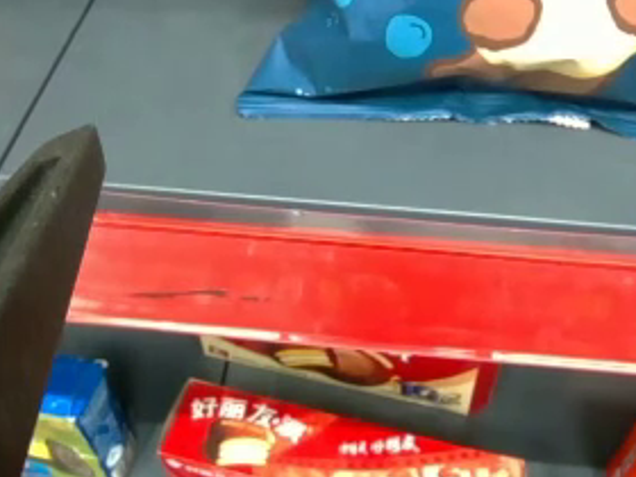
Does the point at x=3, y=382 fall at a range of less than 4.9 cm from the camera? no
Does the point at x=541, y=312 fall at a range of less than 10 cm from the camera? no
Does the point at x=344, y=226 fall at a range of less than 50 cm from the camera? yes
Does the point at x=164, y=17 fall at a range of less than 70 cm from the camera? yes
